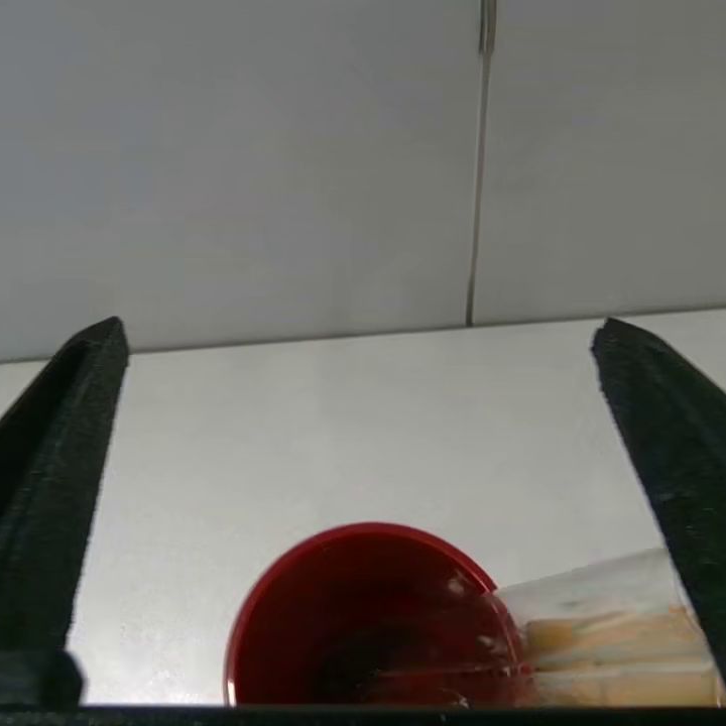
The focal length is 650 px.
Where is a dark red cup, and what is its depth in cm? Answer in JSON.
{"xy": [338, 623], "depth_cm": 23.6}
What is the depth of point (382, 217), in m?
0.296
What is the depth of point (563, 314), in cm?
34.3
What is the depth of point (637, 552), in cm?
26.8
